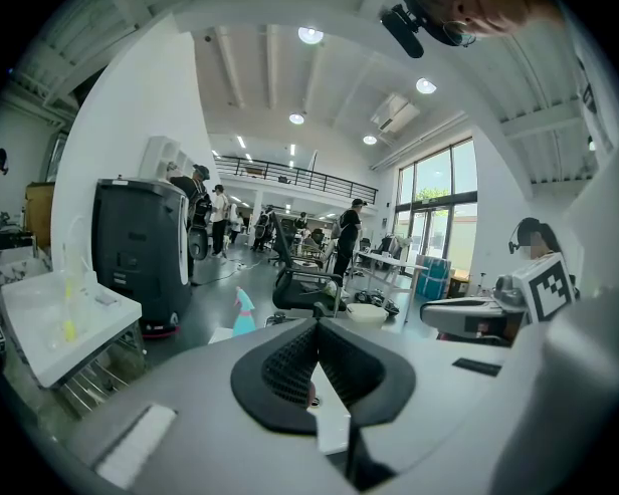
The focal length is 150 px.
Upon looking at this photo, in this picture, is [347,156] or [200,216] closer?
[200,216]

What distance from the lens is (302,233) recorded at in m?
4.589

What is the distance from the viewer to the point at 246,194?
548.7 centimetres

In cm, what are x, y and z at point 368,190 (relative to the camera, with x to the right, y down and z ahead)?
(248.0, -242.7, 593.3)

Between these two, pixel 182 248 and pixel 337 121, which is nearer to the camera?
pixel 182 248

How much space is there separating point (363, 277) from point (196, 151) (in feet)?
15.077

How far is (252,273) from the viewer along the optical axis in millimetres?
2586

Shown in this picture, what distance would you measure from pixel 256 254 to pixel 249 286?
2.329m

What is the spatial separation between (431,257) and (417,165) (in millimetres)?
3909

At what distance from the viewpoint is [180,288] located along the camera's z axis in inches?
40.16

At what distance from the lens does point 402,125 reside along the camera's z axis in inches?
145.62

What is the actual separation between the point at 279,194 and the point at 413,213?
4.899 m

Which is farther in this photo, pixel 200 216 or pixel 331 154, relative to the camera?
pixel 331 154

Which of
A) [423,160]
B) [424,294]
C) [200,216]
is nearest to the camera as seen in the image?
[200,216]

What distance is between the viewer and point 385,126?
3.423 metres

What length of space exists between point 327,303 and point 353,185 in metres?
5.918

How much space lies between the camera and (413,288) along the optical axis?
162.3 centimetres

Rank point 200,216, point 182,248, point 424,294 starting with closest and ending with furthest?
point 182,248, point 200,216, point 424,294

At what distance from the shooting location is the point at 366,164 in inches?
223.24

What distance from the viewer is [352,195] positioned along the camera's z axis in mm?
5888

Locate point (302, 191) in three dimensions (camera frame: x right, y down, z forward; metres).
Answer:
(-0.253, -2.143, 5.556)

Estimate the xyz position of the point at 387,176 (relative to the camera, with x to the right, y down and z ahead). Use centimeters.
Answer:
(317.3, -291.9, 543.8)

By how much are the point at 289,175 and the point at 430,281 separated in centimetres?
579.4
